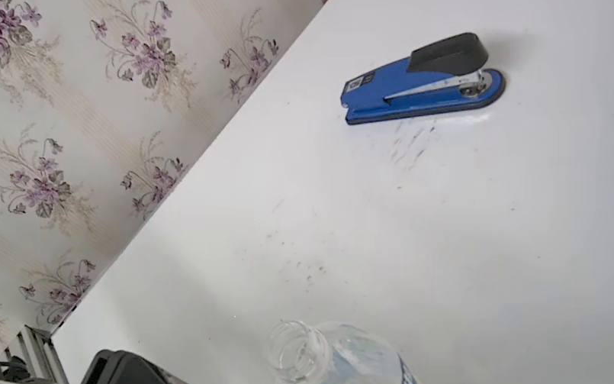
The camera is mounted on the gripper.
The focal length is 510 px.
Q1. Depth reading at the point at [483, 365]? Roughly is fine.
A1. 16 inches, roughly.

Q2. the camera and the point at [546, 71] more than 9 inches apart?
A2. yes

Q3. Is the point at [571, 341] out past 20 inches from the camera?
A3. no

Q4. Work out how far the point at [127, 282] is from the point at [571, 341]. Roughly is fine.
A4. About 19 inches, straight-line.

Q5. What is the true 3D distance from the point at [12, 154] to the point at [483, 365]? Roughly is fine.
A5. Straight line: 24 inches.

